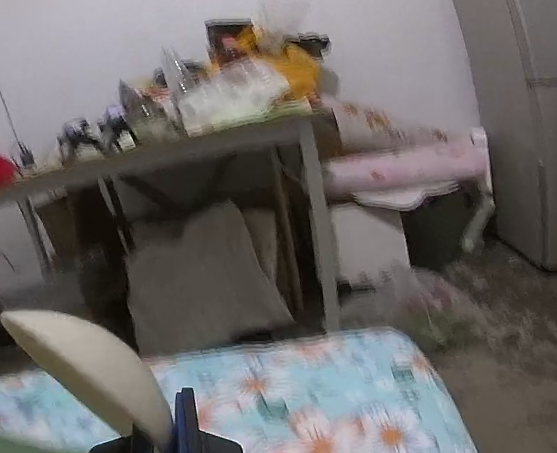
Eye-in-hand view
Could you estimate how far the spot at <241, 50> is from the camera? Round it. Around 133 centimeters
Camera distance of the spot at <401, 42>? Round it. Around 197 centimeters
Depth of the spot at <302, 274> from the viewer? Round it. Around 175 centimeters
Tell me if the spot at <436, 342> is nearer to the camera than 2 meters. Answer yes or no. Yes
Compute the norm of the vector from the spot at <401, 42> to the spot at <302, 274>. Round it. Around 124 centimeters
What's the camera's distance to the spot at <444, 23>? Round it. Around 193 centimeters
